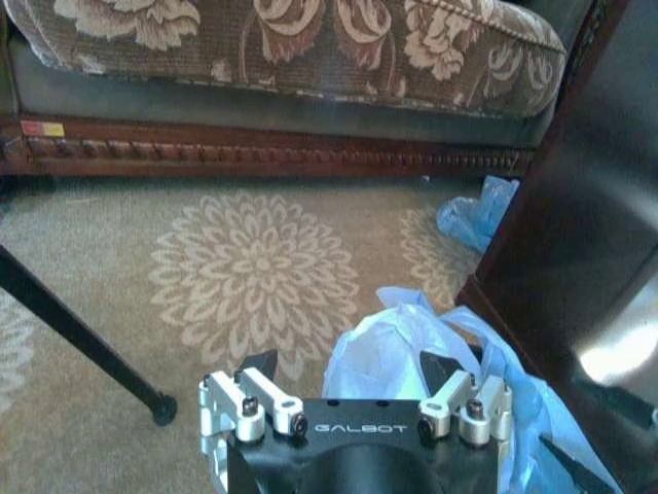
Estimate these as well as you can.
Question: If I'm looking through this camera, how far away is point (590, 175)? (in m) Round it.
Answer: About 0.59 m

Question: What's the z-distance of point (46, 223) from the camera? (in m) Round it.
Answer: About 0.65 m

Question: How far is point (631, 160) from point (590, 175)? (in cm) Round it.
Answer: About 6 cm

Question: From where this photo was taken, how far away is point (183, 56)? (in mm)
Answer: About 552 mm

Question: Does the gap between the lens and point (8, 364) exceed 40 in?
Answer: No

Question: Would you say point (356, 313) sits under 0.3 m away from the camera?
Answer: No

